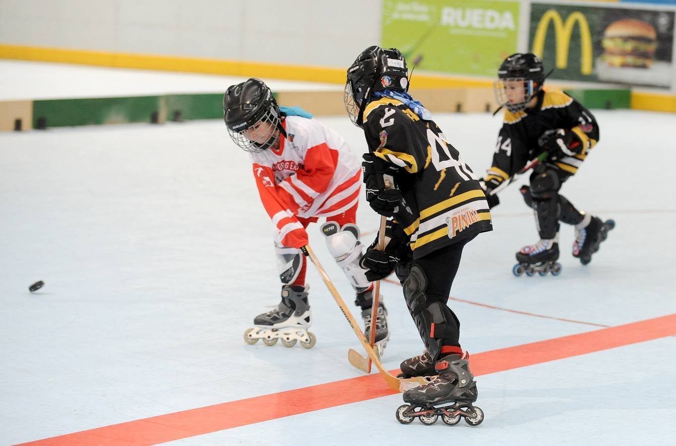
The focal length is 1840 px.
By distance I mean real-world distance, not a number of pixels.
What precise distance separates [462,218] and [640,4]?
2364cm

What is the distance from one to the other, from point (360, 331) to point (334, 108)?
59.2 ft

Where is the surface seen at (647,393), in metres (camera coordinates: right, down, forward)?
(1.13, 0.62, 6.71)

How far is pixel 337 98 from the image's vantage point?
24984mm

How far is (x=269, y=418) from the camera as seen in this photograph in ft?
20.1

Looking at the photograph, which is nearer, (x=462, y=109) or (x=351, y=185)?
(x=351, y=185)

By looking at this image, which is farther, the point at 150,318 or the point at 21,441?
the point at 150,318

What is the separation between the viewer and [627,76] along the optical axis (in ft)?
97.6

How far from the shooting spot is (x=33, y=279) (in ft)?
31.3

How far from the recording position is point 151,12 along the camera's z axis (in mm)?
38219

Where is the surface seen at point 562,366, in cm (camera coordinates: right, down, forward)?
(89, 57, 732)

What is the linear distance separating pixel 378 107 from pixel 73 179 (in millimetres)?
9405

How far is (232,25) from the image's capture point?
37.0 m

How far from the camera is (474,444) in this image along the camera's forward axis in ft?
18.8

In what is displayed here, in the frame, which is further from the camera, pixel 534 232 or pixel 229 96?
pixel 534 232

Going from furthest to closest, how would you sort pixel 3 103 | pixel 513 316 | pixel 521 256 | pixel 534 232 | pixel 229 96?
pixel 3 103
pixel 534 232
pixel 521 256
pixel 513 316
pixel 229 96

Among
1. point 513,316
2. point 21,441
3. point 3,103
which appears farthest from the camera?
point 3,103

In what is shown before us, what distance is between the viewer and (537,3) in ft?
102

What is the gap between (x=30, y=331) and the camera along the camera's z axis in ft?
25.8

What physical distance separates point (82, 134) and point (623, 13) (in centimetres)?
1167

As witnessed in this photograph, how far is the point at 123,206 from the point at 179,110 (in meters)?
10.2

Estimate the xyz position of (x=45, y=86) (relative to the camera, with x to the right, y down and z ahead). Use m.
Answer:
(-4.61, -2.16, 29.12)

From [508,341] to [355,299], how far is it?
2.32 feet
